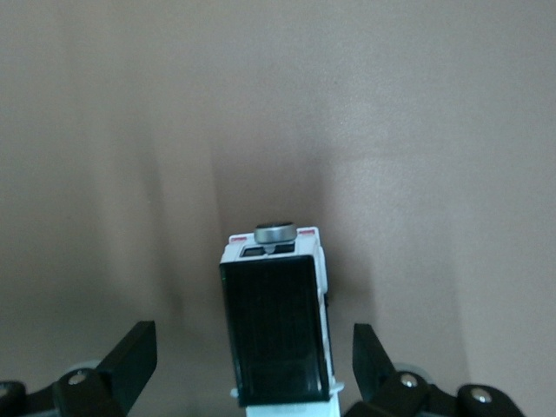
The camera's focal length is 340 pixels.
What distance separates pixel (417,32) from the jeep seen at (278,334), in centimeters? Digits only.
=> 17.1
What distance separates pixel (452,245) from pixel (47,210), in centimeters? Digits only.
=> 24.3
What distance separates pixel (69,110) from pixel (465,72), in centimeters? Digits only.
=> 22.7
What distance separates pixel (510,166) from pixel (144,370), in centimeters? Digits only.
=> 20.9
